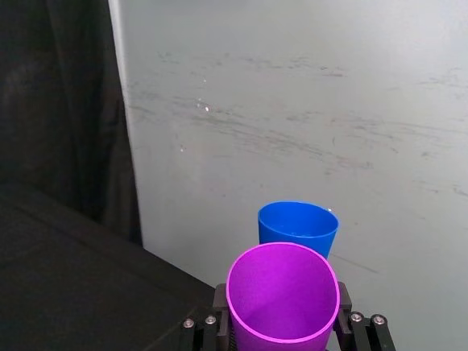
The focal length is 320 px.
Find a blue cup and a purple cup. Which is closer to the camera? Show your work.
Blue cup: at (307, 225), depth ≈ 27.9 cm
Purple cup: at (282, 289), depth ≈ 16.8 cm
Depths: 16.8 < 27.9
Closer: purple cup
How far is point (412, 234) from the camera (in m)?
0.517
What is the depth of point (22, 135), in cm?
71.5
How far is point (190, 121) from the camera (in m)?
0.753
